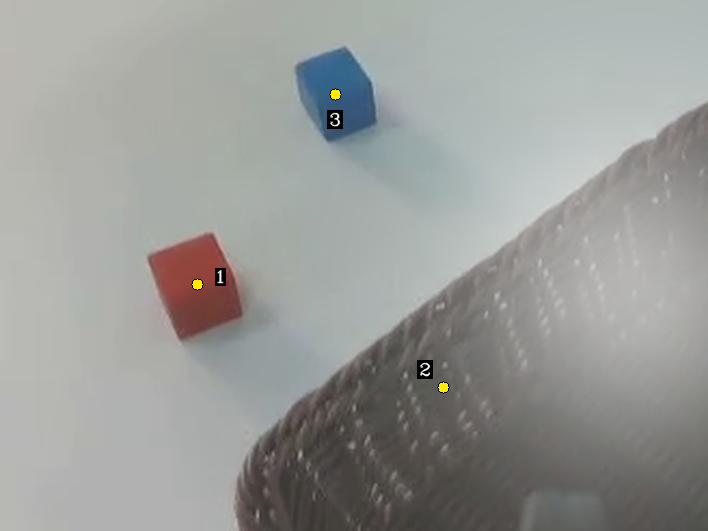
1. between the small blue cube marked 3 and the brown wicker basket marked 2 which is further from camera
the small blue cube
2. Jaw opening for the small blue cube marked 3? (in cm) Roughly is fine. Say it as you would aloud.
three centimetres
